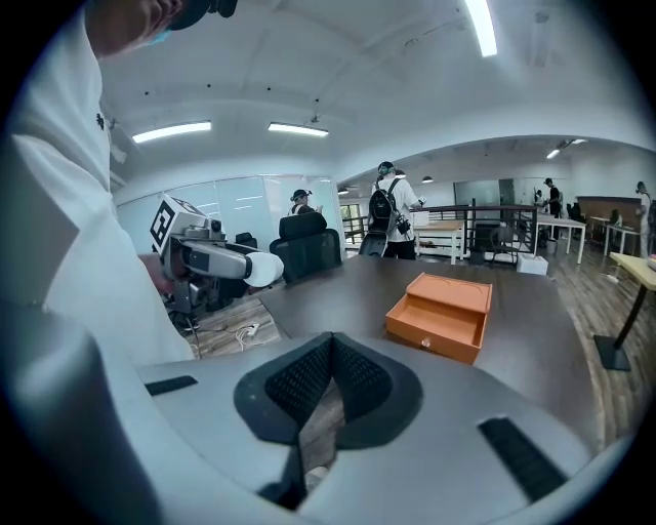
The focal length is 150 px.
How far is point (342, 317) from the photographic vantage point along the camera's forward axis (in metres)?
0.533

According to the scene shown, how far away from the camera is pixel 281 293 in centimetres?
81.2

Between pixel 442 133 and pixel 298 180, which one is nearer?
pixel 442 133

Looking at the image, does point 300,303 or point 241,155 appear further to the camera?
point 241,155

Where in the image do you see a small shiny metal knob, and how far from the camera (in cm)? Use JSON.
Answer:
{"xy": [426, 344], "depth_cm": 31.5}

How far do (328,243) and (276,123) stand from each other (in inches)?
98.81

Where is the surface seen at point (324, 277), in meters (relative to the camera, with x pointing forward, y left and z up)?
(0.946, 0.039, -0.107)

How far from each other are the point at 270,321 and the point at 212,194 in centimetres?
280.5

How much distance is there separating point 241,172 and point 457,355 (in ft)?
13.381

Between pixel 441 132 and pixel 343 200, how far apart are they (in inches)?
132.92

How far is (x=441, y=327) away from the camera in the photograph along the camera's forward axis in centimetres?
36.7

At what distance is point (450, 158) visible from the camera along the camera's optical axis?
3.180 metres

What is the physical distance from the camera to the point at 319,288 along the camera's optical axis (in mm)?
797

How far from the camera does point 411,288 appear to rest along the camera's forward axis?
1.589 feet

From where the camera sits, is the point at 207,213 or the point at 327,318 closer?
the point at 327,318

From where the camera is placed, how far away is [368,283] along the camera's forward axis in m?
0.752

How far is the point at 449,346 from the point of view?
0.899ft

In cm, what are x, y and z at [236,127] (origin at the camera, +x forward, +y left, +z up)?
(229.3, 191.6, 268.2)
